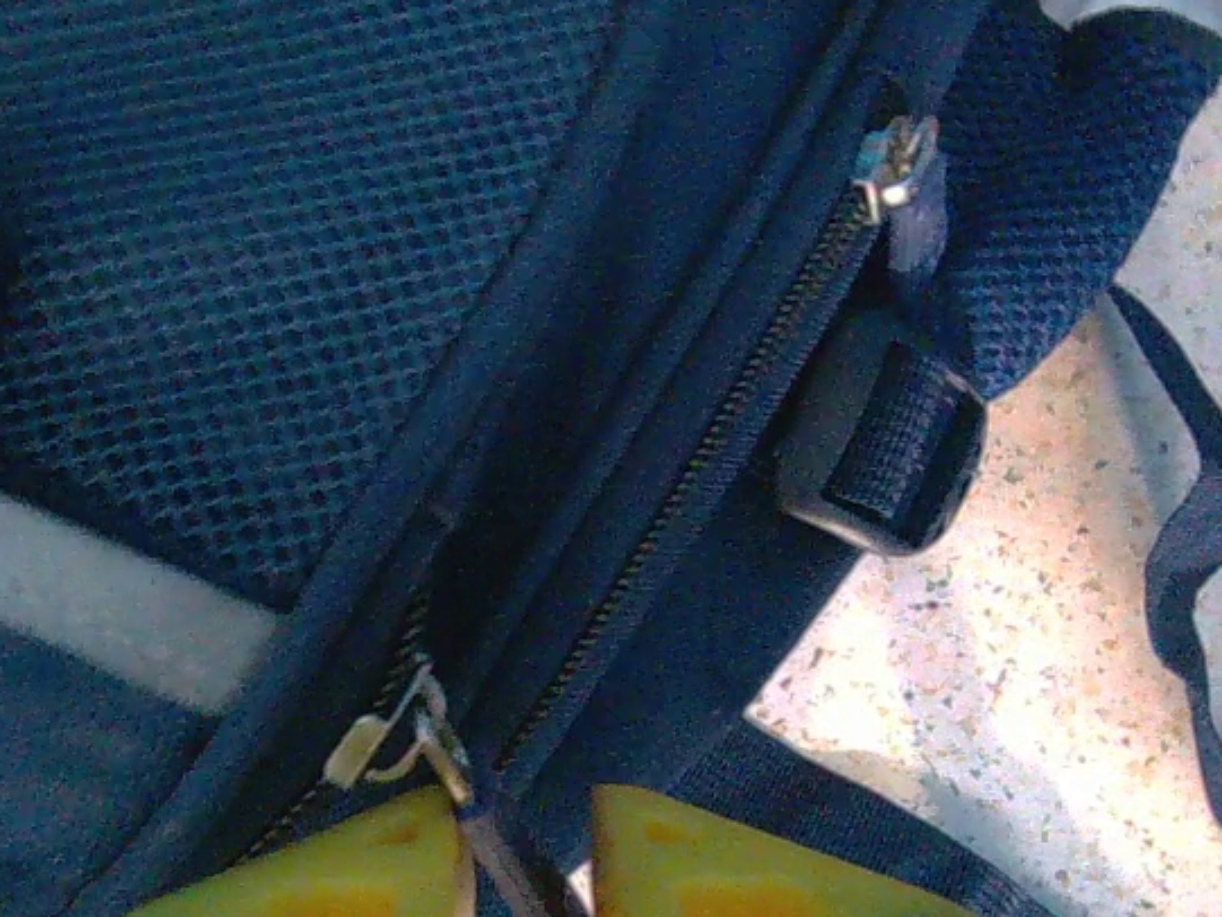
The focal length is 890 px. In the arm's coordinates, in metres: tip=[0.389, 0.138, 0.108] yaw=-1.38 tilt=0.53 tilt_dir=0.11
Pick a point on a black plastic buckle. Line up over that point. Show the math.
Black plastic buckle: at (877, 461)
Going straight down, the gripper lands at: (535, 831)
Error right in the image ≈ 0.052 m
Error up in the image ≈ 0.043 m
Image right, in the arm's axes = (cos(yaw), sin(yaw)) = (cos(-1.38), sin(-1.38)) = (0.190, -0.982)
Image up, in the arm's axes = (-sin(yaw), cos(yaw)) = (0.982, 0.190)
Move = error right * image right + error up * image up = 0.052 * (0.190, -0.982) + 0.043 * (0.982, 0.190) = (0.052, -0.043) m
Target = tip + move = (0.389, 0.138) + (0.052, -0.043) = (0.441, 0.095) m
Length of the move = sqrt(0.052^2 + (-0.043)^2) = 0.067 m
Lined up before the move (within 0.02 m)? 0.067 >= 0.02, so no
